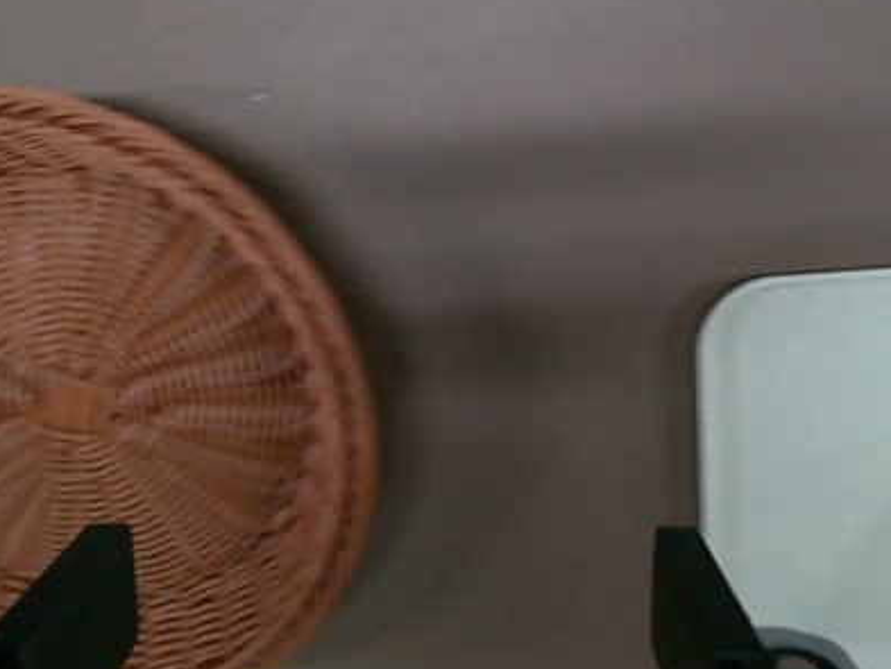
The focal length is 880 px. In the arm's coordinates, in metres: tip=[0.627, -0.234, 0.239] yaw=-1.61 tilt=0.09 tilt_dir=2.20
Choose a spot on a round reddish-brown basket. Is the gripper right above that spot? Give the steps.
Round reddish-brown basket: pixel (23, 323)
Spot straight below the gripper: (471, 255)
Offset right in the picture ≈ -0.207 m
Offset up in the picture ≈ -0.031 m
Picture right, in the arm's axes = (cos(yaw), sin(yaw)) = (cos(-1.61), sin(-1.61)) = (-0.039, -0.999)
Picture up, in the arm's axes = (-sin(yaw), cos(yaw)) = (0.999, -0.039)
Move = offset right * picture right + offset up * picture up = -0.207 * (-0.039, -0.999) + (-0.031) * (0.999, -0.039) = (-0.023, 0.208) m
Target = tip + move = (0.627, -0.234) + (-0.023, 0.208) = (0.604, -0.026) m
Length of the move = sqrt((-0.023)^2 + 0.208^2) = 0.209 m
Lined up (within 0.02 m)? 0.209 >= 0.02, so no
